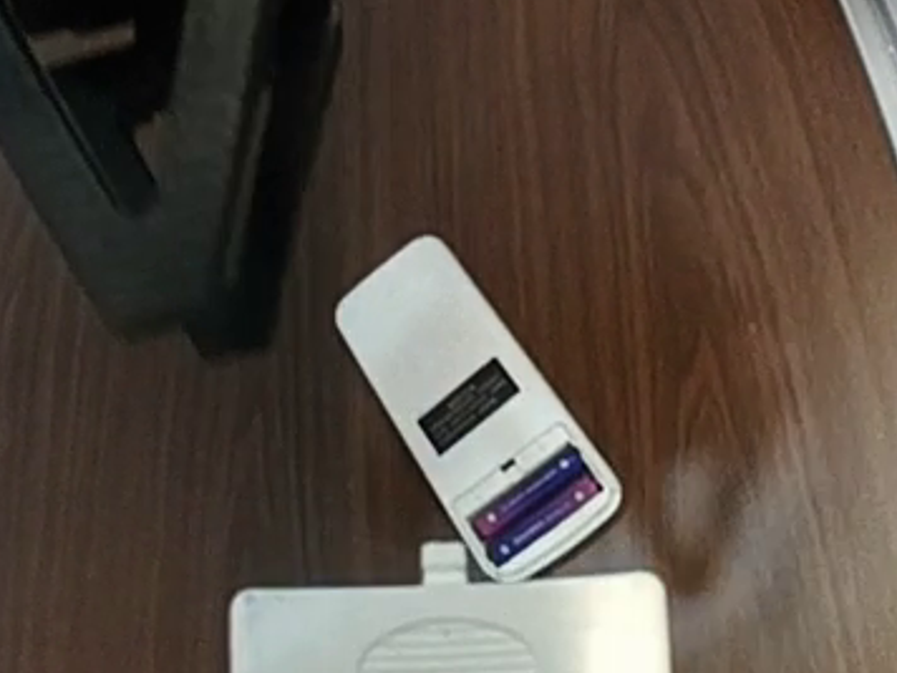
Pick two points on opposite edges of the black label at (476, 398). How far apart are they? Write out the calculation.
True size ≈ 3.6 cm
Endpoints: (429, 438), (507, 374)
Apparent size = √((507 - 429)² + (438 - 374)²) = 101 px
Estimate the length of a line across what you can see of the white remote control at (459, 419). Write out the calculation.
True size ≈ 5.3 cm
Endpoints: (413, 454), (533, 366)
Apparent size = √((533 - 413)² + (454 - 366)²) = 149 px
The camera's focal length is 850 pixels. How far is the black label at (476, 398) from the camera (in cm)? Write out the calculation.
Depth = focal length × true size / apparent size = 850 × 3.6 / 101 = 30.3 cm
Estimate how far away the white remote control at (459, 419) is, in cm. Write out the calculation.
Depth = focal length × true size / apparent size = 850 × 5.3 / 149 = 30.2 cm
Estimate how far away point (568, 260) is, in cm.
32.2
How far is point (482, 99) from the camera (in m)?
0.370
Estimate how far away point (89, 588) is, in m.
0.361
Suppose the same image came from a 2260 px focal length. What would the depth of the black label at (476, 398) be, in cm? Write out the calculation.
Depth = focal length × true size / apparent size = 2260 × 3.6 / 101 = 80.6 cm
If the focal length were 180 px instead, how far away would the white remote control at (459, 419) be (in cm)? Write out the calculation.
Depth = focal length × true size / apparent size = 180 × 5.3 / 149 = 6.4 cm
